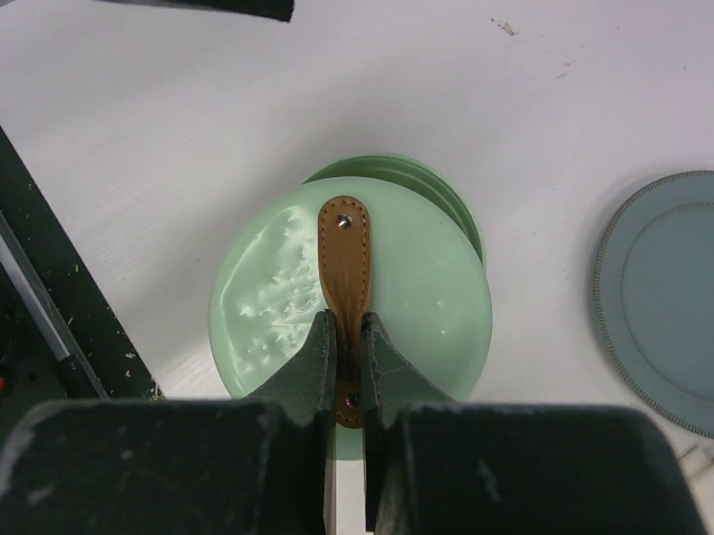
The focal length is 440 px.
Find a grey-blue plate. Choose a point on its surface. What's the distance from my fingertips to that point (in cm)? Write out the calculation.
Where the fingertips would meet: pixel (351, 318), depth ≈ 14.9 cm
Grey-blue plate: pixel (655, 255), depth ≈ 36.9 cm
Ahead = object depth − fingertip depth = 36.9 − 14.9 = 22.0 cm
Right of the fingertips ≈ 25.7 cm
Down from the fingertips ≈ -2.8 cm
Distance = √(ahead² + right² + down²) = √(22.0² + 25.7² + (-2.8)²) = 33.9 cm
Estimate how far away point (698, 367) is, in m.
0.352
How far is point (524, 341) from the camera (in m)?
0.358
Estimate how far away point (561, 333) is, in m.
0.360
